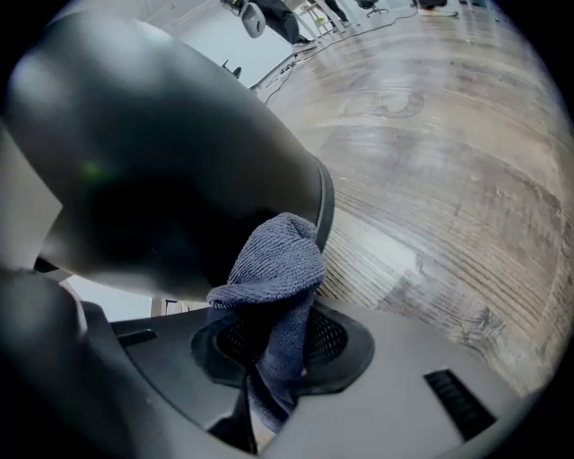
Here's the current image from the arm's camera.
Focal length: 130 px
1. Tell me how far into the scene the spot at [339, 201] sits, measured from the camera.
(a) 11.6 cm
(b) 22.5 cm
(a)
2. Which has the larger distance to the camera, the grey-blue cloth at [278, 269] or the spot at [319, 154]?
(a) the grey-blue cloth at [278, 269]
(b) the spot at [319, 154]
(b)
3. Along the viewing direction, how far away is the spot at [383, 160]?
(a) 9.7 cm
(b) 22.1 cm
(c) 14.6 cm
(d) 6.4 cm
(a)
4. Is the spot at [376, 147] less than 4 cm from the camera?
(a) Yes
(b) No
(b)
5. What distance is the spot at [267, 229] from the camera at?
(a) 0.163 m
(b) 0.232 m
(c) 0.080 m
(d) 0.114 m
(c)
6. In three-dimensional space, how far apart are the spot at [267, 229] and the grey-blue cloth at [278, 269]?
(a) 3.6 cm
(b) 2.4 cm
(b)
